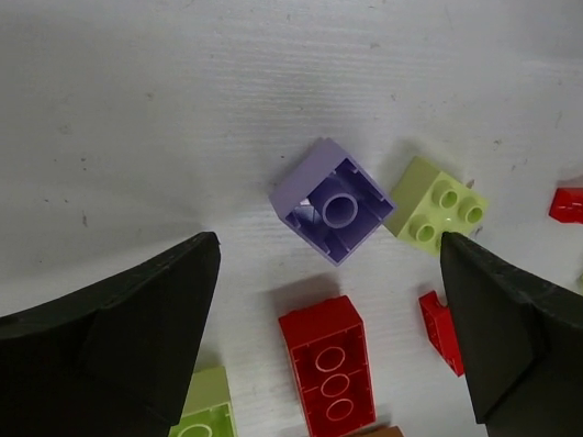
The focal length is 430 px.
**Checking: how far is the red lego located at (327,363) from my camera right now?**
Approximately 7 inches

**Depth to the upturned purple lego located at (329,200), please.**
Approximately 6 inches

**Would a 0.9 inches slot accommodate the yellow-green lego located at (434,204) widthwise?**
Nope

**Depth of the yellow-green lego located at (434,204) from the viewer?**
Approximately 7 inches

